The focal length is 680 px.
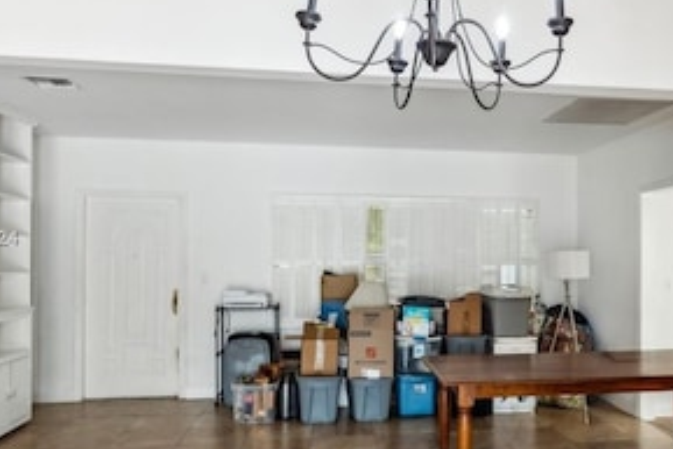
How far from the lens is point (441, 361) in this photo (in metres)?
4.80

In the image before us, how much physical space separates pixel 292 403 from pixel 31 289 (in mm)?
2732

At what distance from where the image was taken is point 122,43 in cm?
316

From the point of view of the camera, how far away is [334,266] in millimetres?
7315

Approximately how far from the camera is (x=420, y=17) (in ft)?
10.4

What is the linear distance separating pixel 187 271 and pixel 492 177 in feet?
10.9

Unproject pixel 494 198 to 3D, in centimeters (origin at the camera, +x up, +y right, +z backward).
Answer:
(28, 177, -734)

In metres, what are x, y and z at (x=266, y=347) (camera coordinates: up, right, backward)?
(-1.17, -0.60, -6.67)

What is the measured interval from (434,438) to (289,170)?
10.5 ft

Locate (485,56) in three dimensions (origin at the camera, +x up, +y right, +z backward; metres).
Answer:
(0.81, 0.73, -3.25)

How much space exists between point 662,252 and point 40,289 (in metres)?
5.96

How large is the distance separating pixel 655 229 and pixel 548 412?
2.00m

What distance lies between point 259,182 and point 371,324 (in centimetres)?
201

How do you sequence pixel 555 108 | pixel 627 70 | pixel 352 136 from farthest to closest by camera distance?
pixel 352 136, pixel 555 108, pixel 627 70

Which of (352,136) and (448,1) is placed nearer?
(448,1)

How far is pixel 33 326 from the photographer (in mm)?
7198

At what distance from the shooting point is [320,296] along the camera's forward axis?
7.23 m

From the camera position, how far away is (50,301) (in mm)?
7298

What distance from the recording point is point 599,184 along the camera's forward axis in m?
6.74

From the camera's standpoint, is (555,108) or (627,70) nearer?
(627,70)

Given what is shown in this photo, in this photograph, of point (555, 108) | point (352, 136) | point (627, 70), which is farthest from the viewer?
point (352, 136)

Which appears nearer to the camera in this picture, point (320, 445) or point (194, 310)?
point (320, 445)

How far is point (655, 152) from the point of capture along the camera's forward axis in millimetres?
5531
